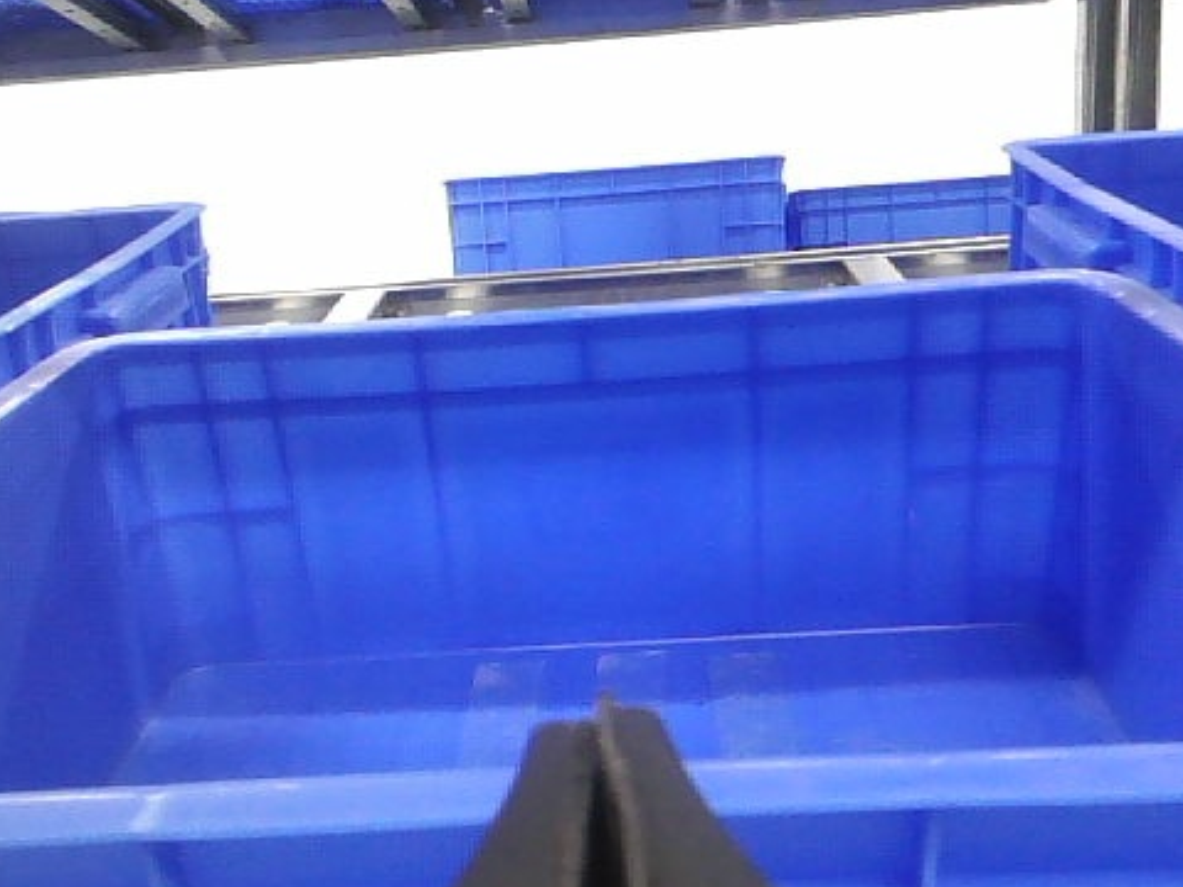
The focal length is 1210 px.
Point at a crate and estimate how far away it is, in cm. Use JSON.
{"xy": [698, 208], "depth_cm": 153.6}
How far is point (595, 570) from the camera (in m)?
0.54
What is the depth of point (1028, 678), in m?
0.51
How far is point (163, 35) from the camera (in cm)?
208.0
